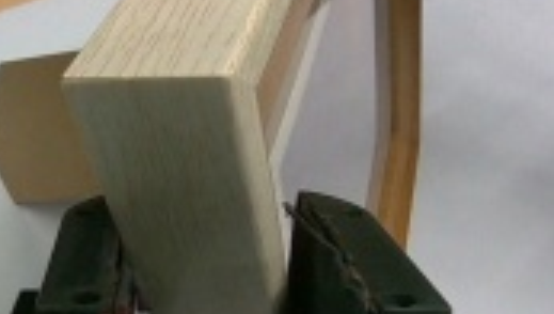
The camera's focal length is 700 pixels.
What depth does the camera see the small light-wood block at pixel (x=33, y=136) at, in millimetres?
265
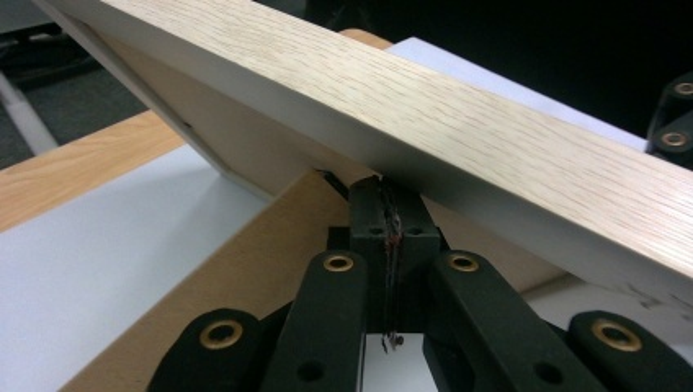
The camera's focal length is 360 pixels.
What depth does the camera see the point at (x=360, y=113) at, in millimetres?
99
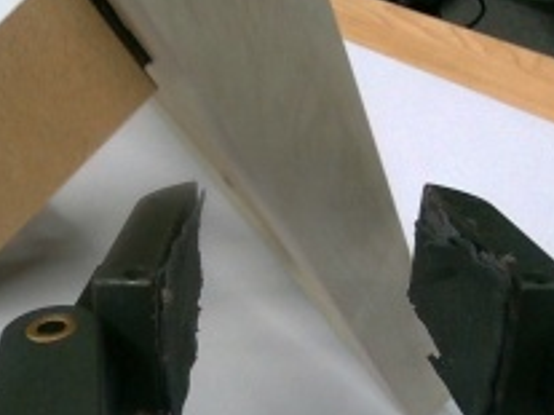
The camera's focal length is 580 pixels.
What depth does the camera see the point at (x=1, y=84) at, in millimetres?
165
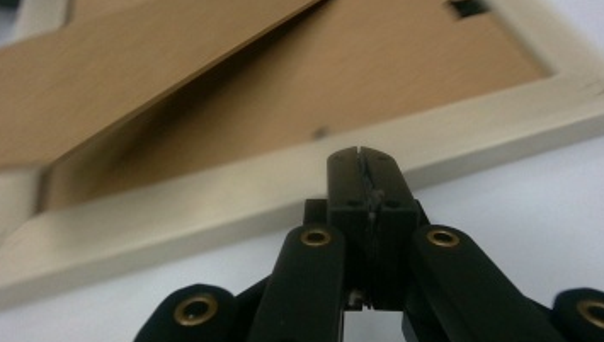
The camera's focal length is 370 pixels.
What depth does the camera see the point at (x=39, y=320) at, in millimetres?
156
